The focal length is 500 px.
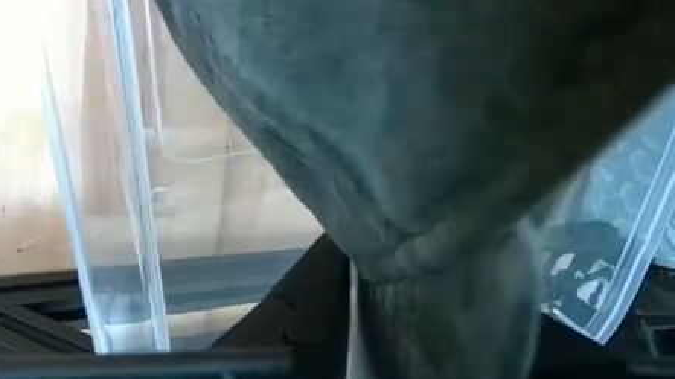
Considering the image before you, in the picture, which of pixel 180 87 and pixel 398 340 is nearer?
pixel 398 340

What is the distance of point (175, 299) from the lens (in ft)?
0.855

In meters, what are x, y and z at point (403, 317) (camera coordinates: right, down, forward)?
(0.010, 0.020, 0.077)

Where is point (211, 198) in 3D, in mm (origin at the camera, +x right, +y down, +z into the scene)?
(-67, 5, 262)

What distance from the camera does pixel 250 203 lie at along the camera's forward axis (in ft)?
0.912

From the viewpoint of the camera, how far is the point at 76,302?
23.2cm

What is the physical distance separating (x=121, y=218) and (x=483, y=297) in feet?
0.677

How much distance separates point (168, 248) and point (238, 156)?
0.060 meters

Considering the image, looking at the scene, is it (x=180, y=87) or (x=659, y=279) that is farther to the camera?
(x=659, y=279)

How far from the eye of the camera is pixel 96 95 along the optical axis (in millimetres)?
209

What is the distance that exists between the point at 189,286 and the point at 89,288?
0.049 meters

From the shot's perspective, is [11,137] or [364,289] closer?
[364,289]

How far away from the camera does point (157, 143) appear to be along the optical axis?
230mm

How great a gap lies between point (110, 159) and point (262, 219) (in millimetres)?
93

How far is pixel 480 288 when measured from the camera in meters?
0.071

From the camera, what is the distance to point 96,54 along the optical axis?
0.201 m

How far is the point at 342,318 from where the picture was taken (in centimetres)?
7.1
